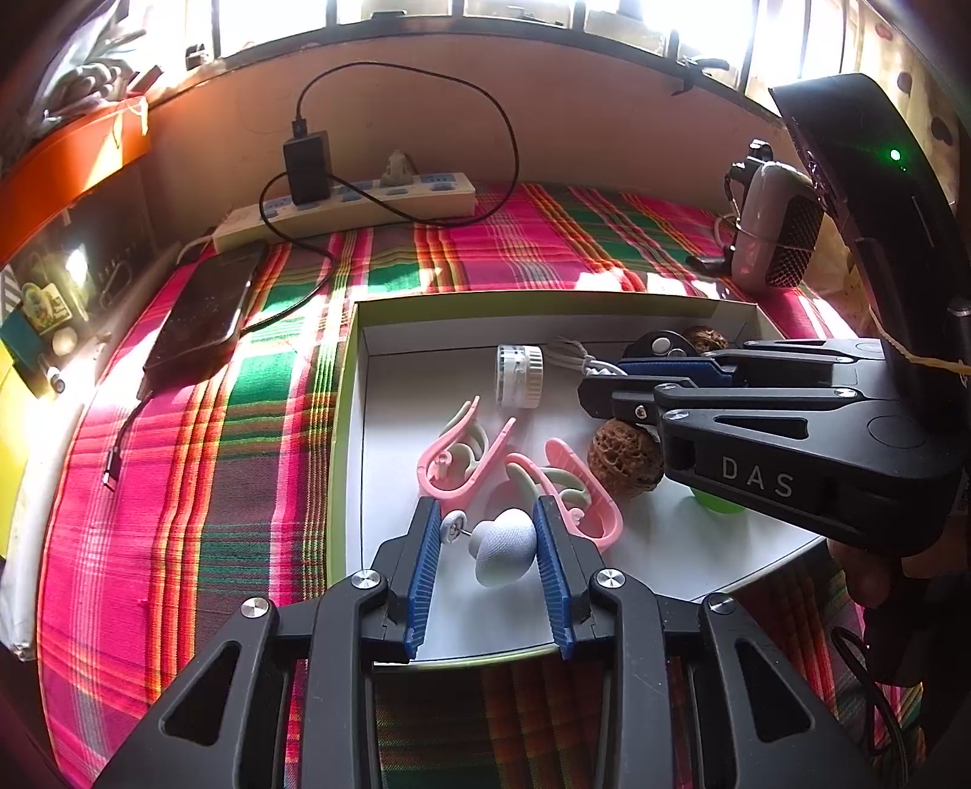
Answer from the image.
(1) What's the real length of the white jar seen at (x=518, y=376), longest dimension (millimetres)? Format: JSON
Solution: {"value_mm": 27}
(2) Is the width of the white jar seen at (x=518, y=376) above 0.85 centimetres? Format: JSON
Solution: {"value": true}
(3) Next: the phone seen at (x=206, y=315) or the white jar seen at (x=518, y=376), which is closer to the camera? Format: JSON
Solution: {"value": "white jar"}
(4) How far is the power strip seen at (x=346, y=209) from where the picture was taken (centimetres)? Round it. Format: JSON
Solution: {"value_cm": 28}
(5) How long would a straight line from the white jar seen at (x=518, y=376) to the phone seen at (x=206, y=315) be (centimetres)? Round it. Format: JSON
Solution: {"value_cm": 21}
